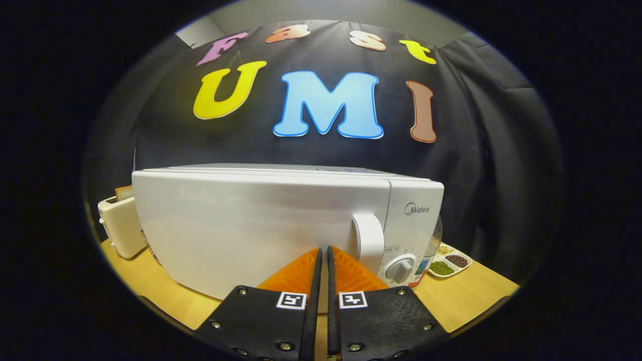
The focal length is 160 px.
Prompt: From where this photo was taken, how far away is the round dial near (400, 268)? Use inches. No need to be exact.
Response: 6

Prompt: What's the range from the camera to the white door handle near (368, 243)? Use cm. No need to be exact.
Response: 12

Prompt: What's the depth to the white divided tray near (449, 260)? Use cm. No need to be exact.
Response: 28

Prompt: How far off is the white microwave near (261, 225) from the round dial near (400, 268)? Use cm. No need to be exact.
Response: 15

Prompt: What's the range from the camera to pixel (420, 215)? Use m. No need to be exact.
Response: 0.14

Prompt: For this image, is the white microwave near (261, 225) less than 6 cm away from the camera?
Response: nope

